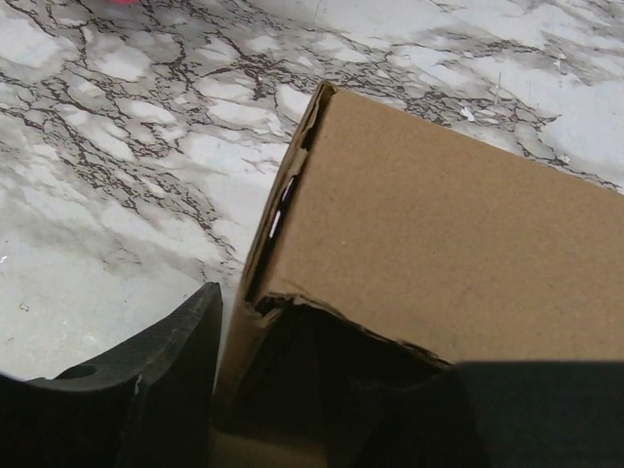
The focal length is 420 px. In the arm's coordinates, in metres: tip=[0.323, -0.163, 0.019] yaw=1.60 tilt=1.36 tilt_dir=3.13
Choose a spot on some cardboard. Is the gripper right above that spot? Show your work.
Cardboard: pixel (479, 258)
Going straight down, the gripper lands at: (266, 292)
Offset right in the picture ≈ 0.029 m
Offset up in the picture ≈ -0.019 m, ignoring height (the point only appears above the landing spot because of the viewpoint)
Picture right, in the arm's axes = (cos(yaw), sin(yaw)) = (cos(1.60), sin(1.60)) = (-0.029, 1.000)
Picture up, in the arm's axes = (-sin(yaw), cos(yaw)) = (-1.000, -0.029)
Move = offset right · picture right + offset up · picture up = 0.029 · (-0.029, 1.000) + (-0.019) · (-1.000, -0.029) = (0.018, 0.030) m
Target = tip + move = (0.323, -0.163) + (0.018, 0.030) = (0.341, -0.133) m
Length of the move = √(0.018² + 0.030²) = 0.035 m
Lined up (within 0.02 m)? 0.035 ≥ 0.02, so no
